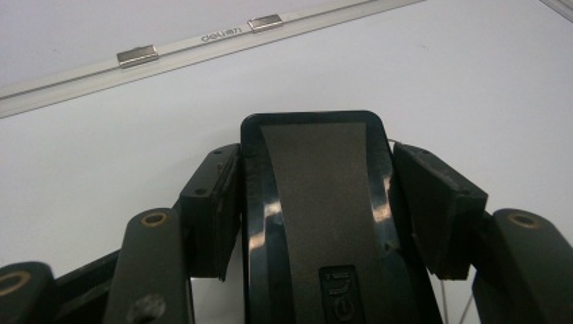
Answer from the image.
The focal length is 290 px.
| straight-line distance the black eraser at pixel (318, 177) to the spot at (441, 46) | 0.14 metres |
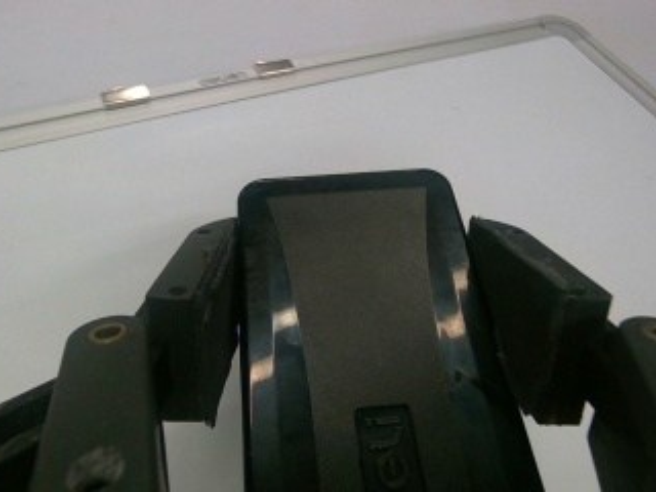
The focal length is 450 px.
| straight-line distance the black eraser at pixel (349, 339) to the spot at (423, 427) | 0.02 metres |
